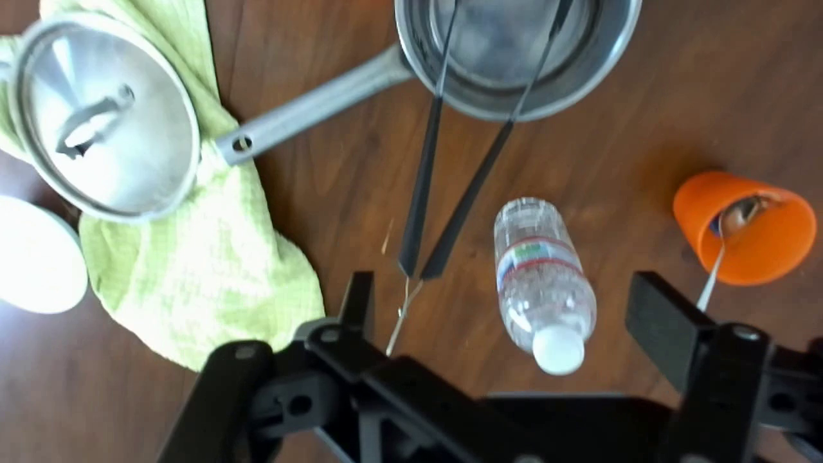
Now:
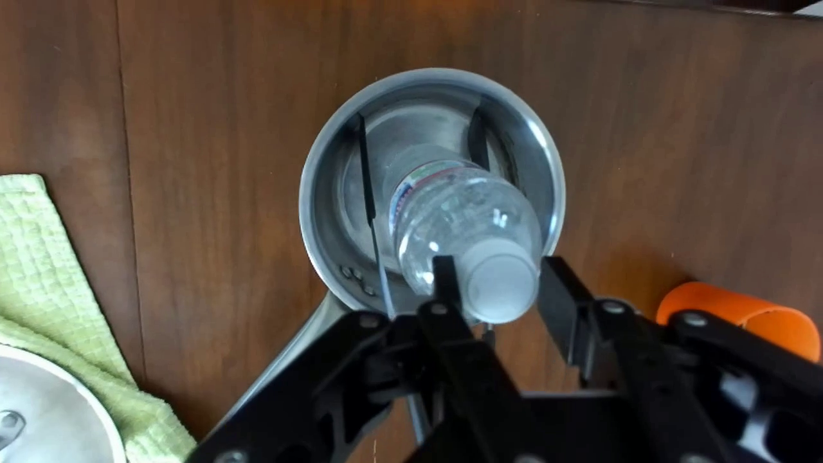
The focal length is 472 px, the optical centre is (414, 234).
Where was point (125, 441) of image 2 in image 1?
[202, 141]
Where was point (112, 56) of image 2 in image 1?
out of view
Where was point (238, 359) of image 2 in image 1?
hidden
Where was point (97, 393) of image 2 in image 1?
[190, 96]
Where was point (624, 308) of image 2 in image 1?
on the gripper
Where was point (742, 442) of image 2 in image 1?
on the gripper
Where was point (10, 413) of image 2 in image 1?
[125, 87]
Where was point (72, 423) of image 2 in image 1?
[167, 113]
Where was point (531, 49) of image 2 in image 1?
out of view
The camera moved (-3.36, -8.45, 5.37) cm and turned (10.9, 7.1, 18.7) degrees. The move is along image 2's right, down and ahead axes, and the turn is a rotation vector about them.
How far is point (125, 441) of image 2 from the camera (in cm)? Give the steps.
Match in image 1: (202, 141)
Lens distortion: small
Without the rotation = (202, 141) rotated by (-10.9, -7.1, -18.7) degrees = (124, 314)
Disparity in y = 314 − 441 = -127 px
Pixels from centre = 314 − 234 = 80 px
Depth = (focal length × move down − pixels from centre × move ahead) / disparity = (472 × (-8.45) − 80 × 5.37) / (-127) = (-3988.4 − 429.6) / (-127) = -4418 / (-127) = 34.8 cm
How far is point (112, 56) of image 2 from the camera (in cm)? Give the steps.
Match in image 1: out of view, so can't triangulate
Depth ≈ 30.8 cm
